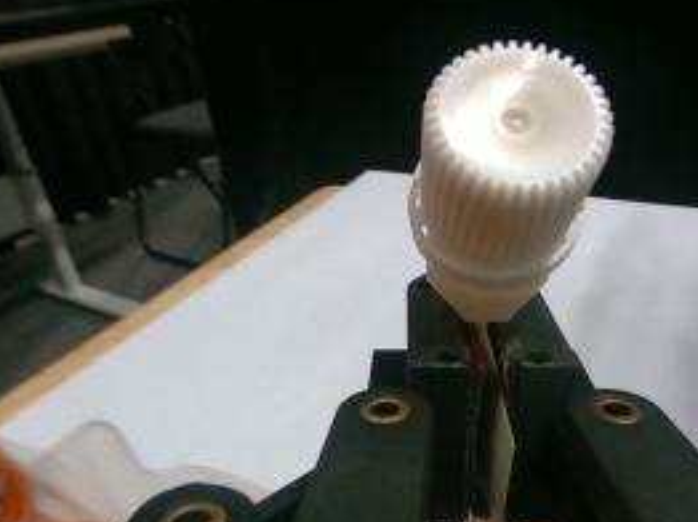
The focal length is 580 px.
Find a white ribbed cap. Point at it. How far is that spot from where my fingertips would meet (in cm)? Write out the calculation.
Where the fingertips would meet: at (462, 340), depth ≈ 11.4 cm
White ribbed cap: at (515, 155), depth ≈ 7.1 cm
Forward = object depth - fingertip depth = 7.1 - 11.4 = -4.3 cm
Right of the fingertips ≈ 0.3 cm
Down from the fingertips ≈ -2.5 cm
Straight-line distance = sqrt(forward^2 + right^2 + down^2) = sqrt((-4.3)^2 + 0.3^2 + (-2.5)^2) = 5.0 cm
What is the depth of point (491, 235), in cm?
7.7
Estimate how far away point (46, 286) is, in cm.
175.1
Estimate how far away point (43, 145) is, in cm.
203.1
